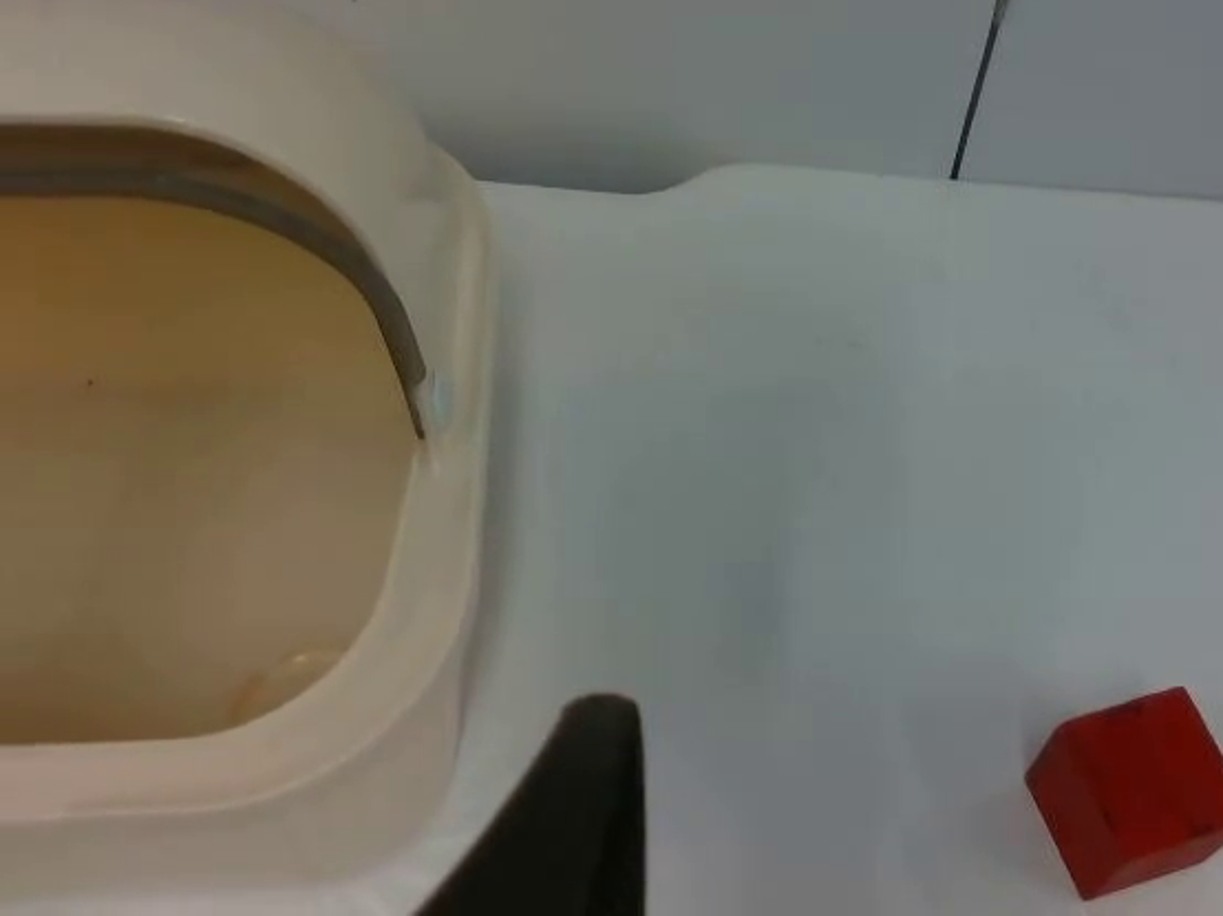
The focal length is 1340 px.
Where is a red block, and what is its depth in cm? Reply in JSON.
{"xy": [1138, 786], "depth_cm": 45.1}
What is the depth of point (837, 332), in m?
0.632
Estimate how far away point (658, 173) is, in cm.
70.7
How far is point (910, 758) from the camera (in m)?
0.509
